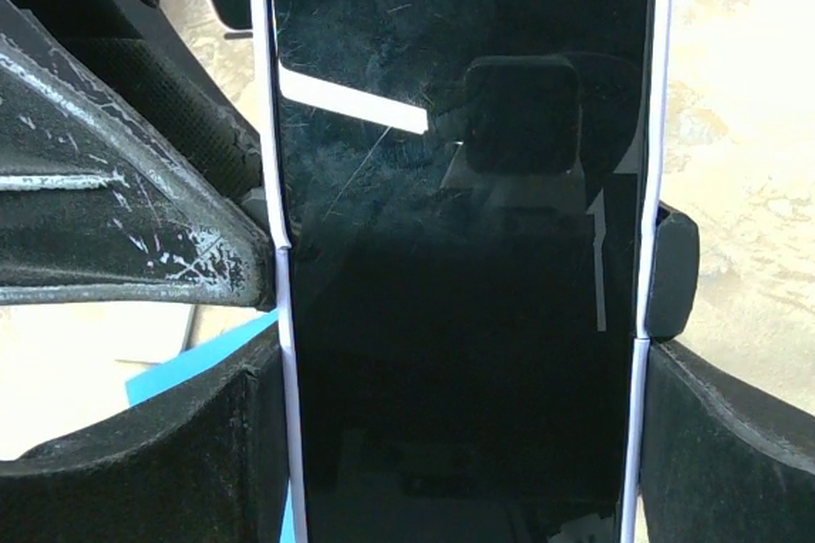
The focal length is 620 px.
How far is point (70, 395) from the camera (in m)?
0.402
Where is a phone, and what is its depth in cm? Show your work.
Location: (460, 40)
Edge pixels: (276, 260), (653, 260)
Apparent size = 653 − 276 = 377 px
Physical size ≈ 7.2 cm
Distance from the camera = focal length × physical size ÷ apparent size = 620 × 7.2 ÷ 377 = 11.8 cm
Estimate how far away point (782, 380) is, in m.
0.301
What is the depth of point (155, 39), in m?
0.140
